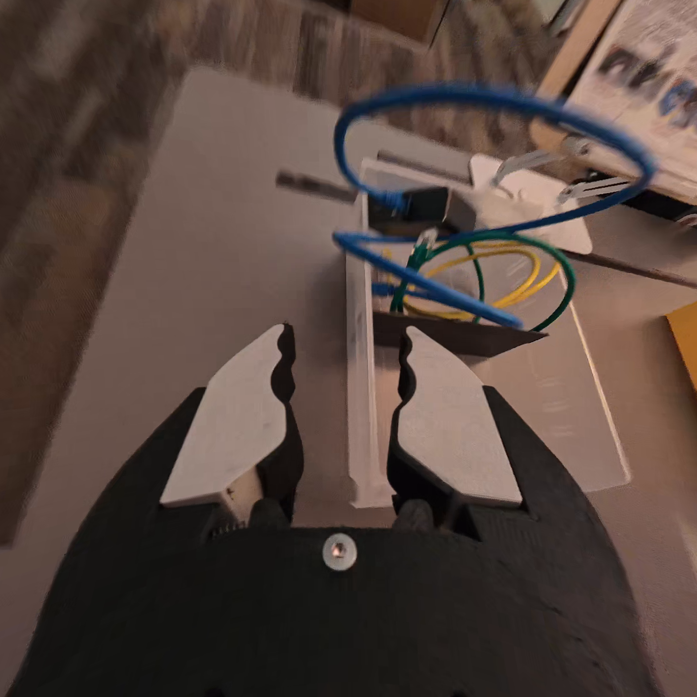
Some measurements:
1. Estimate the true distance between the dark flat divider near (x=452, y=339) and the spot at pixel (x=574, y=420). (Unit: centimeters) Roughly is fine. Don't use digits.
Thirteen centimetres.
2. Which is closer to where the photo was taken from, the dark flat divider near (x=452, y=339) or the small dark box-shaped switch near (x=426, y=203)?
The small dark box-shaped switch.
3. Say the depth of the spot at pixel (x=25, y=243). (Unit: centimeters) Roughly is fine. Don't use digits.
Ninety-five centimetres.
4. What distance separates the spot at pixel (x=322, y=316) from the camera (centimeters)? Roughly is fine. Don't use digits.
Thirty-two centimetres.
